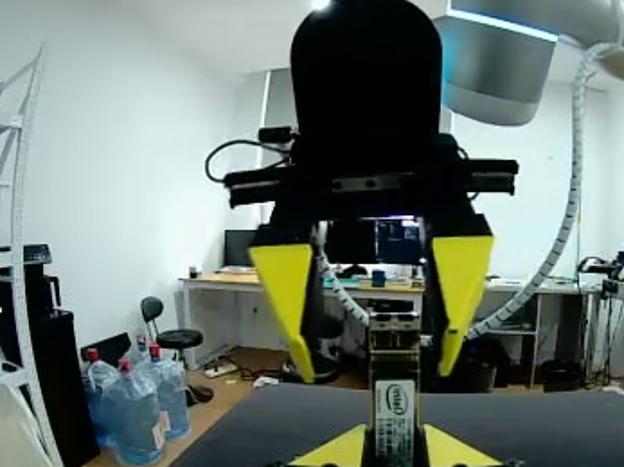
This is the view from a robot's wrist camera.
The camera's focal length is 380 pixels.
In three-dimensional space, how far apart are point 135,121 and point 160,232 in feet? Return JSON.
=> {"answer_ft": 3}
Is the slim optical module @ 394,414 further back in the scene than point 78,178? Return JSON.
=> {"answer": false}
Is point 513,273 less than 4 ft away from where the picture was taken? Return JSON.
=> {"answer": false}
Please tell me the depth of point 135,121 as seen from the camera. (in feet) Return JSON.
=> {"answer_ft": 8}
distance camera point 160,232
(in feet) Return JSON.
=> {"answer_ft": 9}
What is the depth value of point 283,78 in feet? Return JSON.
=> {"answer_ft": 11}
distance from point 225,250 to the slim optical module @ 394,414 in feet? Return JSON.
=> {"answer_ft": 11}
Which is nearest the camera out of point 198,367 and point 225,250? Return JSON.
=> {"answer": "point 198,367"}
